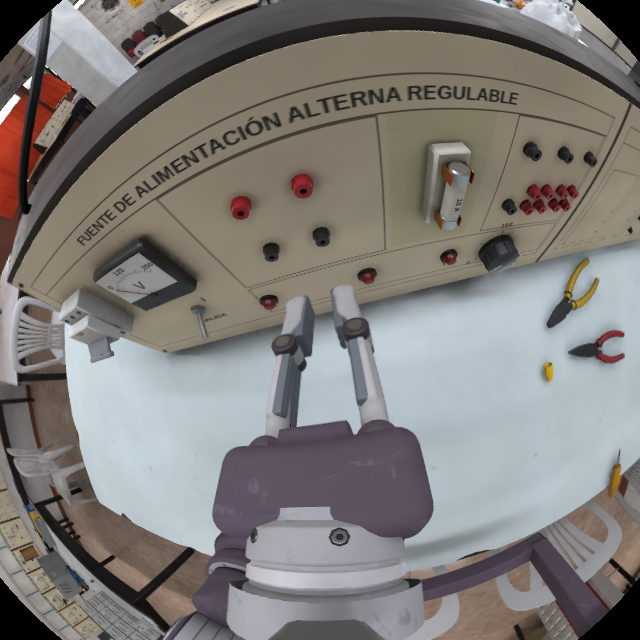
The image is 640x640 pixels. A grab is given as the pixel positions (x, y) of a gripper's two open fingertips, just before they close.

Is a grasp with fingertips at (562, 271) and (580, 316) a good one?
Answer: Yes

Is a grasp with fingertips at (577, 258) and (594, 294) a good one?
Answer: No

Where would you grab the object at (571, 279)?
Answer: [[563, 275], [581, 313]]

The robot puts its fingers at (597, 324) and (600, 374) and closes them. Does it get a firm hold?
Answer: Yes

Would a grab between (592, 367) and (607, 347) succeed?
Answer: Yes

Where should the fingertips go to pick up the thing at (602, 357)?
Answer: [[601, 329], [601, 367]]

